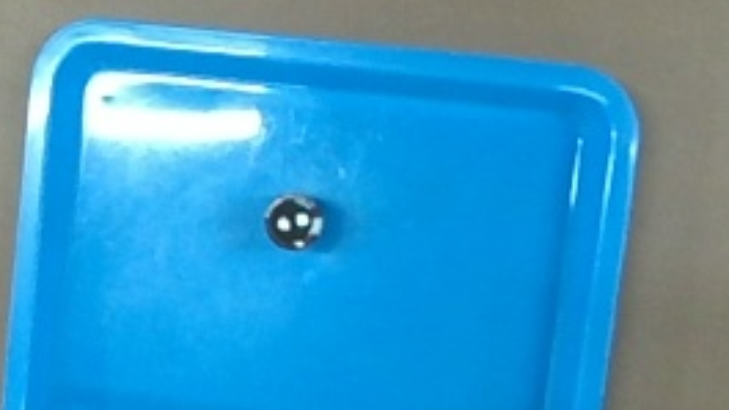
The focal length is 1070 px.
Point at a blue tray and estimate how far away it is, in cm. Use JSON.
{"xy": [403, 372], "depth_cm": 61.7}
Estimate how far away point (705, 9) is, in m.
0.58
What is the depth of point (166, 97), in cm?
62.0
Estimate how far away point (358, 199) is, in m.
0.61
